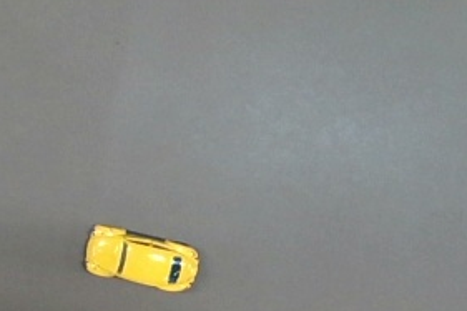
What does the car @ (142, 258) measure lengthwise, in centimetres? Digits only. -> 10.7
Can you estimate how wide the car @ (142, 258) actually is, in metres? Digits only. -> 0.045
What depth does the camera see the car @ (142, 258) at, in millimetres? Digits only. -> 592
